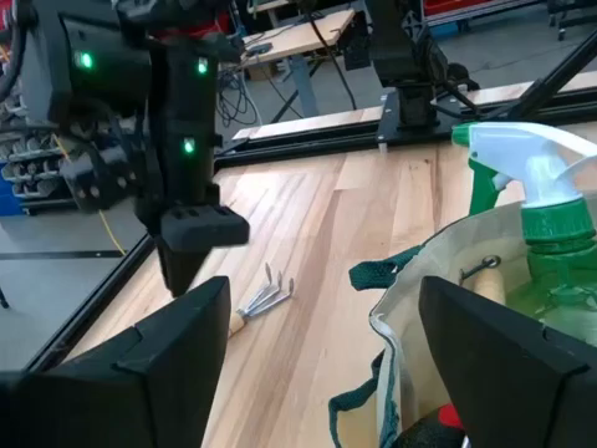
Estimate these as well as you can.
The actual distance between the spot at pixel <362, 283> and the green spray bottle at pixel <557, 249> is close to 3.8 in.
In the depth comparison of the spot at pixel <37, 151> and the green spray bottle at pixel <557, 249>, the closer one is the green spray bottle at pixel <557, 249>.
The spot at pixel <545, 392> has a depth from the camera of 2.4 in.
The estimated depth of the spot at pixel <113, 326> from the camera is 17.8 in.
